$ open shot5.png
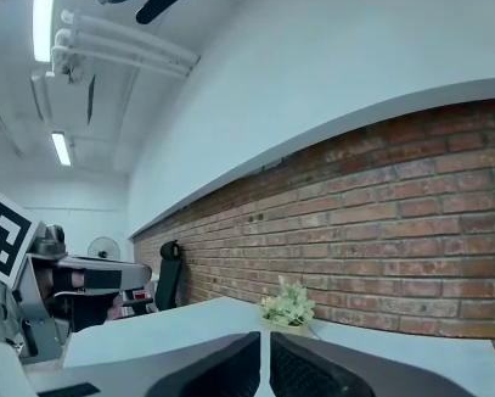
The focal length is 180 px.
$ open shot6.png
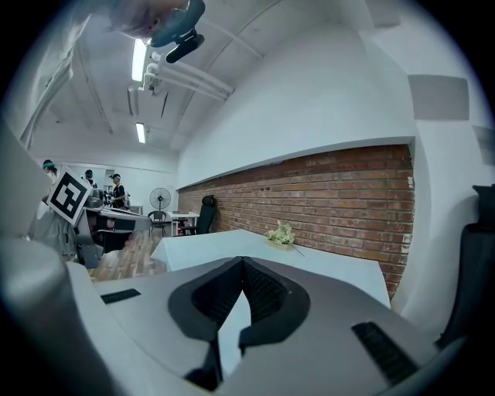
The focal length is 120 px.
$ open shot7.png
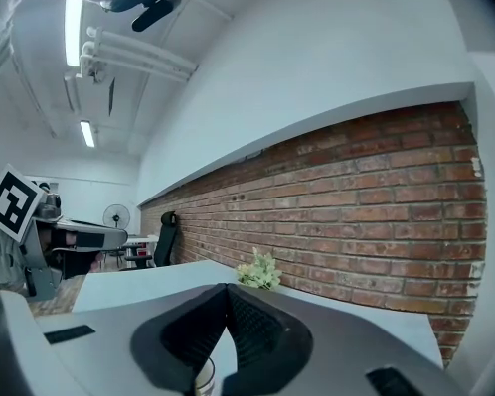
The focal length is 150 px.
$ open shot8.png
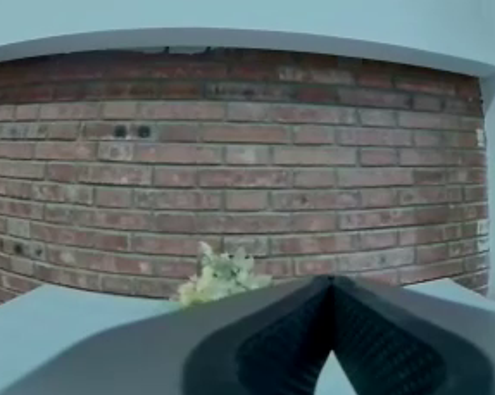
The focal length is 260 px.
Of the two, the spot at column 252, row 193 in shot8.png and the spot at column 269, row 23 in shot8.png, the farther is the spot at column 252, row 193 in shot8.png.
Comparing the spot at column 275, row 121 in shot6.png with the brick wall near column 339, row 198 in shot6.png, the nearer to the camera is the brick wall near column 339, row 198 in shot6.png.
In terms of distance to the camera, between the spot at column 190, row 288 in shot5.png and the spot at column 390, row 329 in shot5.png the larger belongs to the spot at column 190, row 288 in shot5.png.
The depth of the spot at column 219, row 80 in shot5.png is 1168 mm.
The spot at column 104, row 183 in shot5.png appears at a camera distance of 3959 mm.
